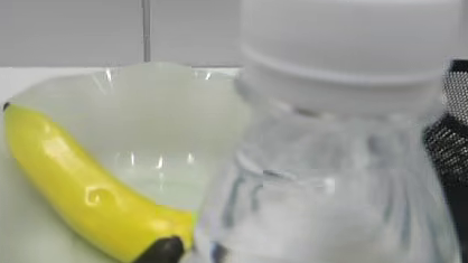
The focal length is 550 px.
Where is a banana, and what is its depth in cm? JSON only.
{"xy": [113, 217], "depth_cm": 28.4}
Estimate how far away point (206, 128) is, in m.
0.38
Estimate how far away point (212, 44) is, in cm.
47.7
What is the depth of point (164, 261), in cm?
10.4
